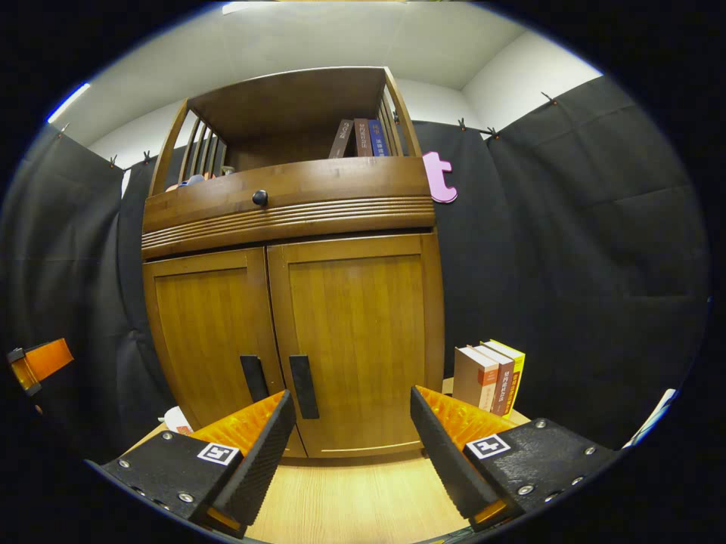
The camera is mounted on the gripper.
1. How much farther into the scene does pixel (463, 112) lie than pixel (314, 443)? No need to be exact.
approx. 79 centimeters
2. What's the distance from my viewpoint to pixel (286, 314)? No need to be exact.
approx. 36 centimeters
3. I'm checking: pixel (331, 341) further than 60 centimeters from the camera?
no
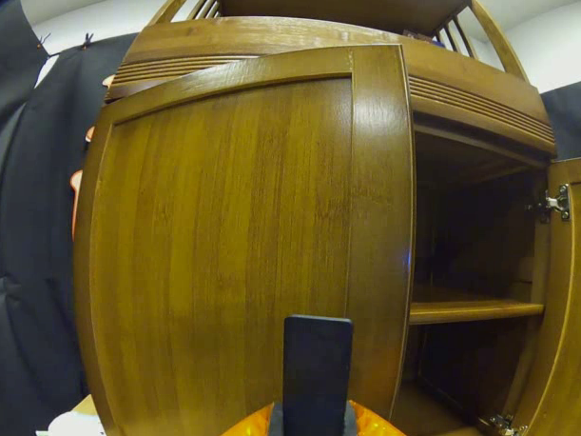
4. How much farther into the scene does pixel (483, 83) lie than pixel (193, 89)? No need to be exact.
approx. 9 centimeters
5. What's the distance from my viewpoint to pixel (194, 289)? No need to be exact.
approx. 20 centimeters
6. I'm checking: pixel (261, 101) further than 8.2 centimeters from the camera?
yes
